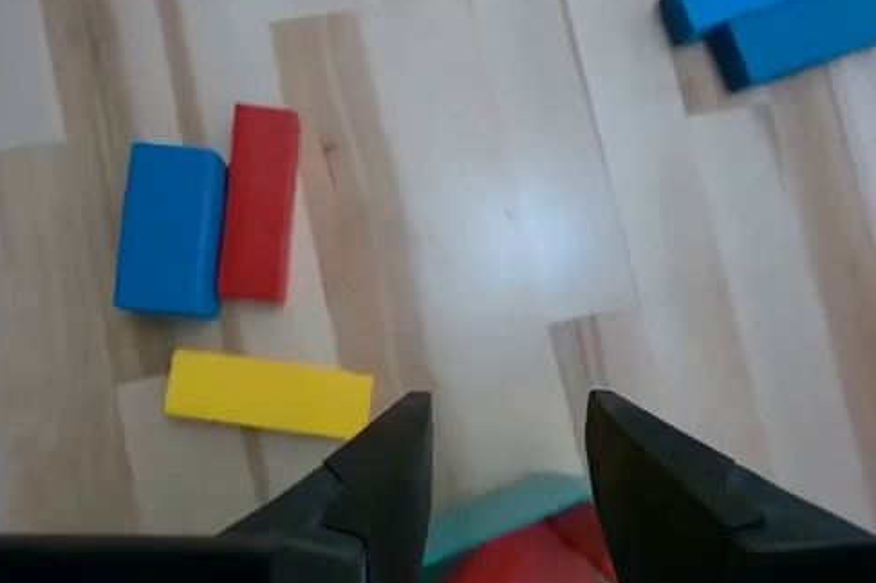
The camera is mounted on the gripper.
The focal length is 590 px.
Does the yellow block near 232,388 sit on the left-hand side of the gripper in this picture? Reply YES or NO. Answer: YES
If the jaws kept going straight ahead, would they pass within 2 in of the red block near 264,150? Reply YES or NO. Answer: NO
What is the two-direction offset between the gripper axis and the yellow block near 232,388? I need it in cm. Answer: 9.3 cm left, 4.7 cm down
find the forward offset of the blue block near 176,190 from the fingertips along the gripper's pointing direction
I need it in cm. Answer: Roughly 11.5 cm
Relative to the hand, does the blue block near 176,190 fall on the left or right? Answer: Left
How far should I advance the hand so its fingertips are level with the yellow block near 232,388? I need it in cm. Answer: Roughly 10.0 cm
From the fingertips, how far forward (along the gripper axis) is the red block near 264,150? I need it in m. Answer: Roughly 0.140 m
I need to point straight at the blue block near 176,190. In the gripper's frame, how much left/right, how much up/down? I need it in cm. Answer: 10.9 cm left, 2.4 cm up
